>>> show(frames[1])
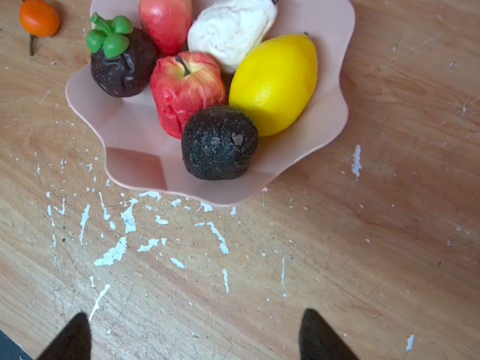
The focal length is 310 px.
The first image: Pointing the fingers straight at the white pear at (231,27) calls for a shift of 3 cm right and 5 cm up.
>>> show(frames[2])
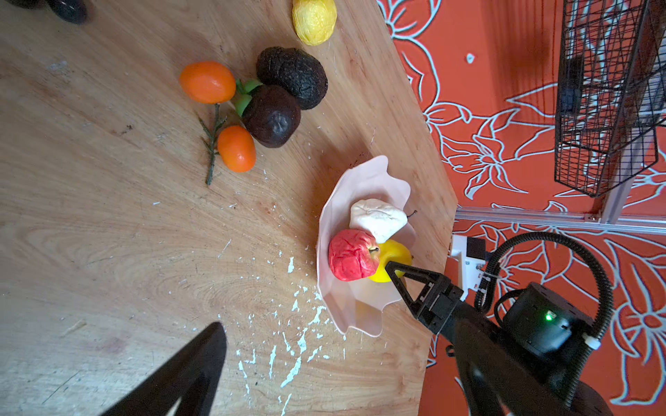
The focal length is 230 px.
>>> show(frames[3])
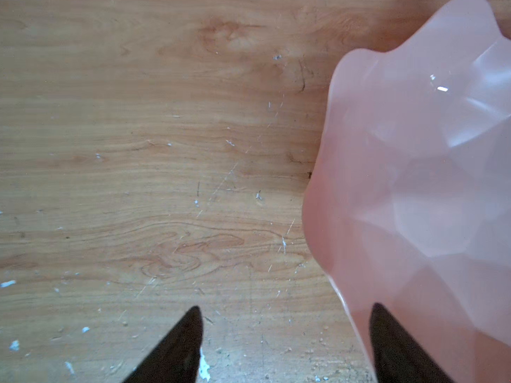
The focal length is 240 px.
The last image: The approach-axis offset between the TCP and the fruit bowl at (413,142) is 14 cm.
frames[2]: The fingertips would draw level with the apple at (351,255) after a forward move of 19 cm.
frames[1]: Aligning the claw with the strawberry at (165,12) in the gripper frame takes 2 cm left and 6 cm up.
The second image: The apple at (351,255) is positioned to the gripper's right.
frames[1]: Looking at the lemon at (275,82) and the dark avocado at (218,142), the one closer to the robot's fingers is the dark avocado.
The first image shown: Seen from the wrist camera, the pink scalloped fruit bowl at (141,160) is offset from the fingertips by 5 cm left.
